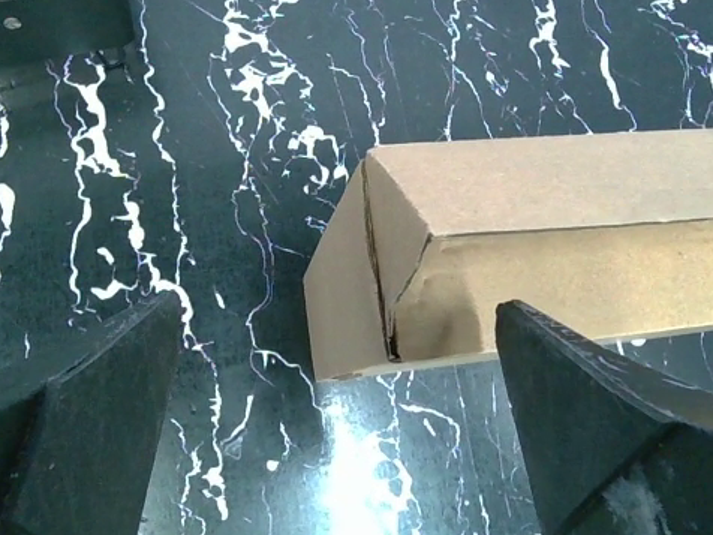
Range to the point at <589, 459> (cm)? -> 9.7 centimetres
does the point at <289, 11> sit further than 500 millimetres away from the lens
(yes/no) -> No
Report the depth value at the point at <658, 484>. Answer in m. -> 0.076 metres
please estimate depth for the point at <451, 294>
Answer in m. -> 0.166 metres
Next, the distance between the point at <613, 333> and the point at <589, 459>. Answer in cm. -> 8.7 centimetres
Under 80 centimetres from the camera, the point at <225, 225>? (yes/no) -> Yes
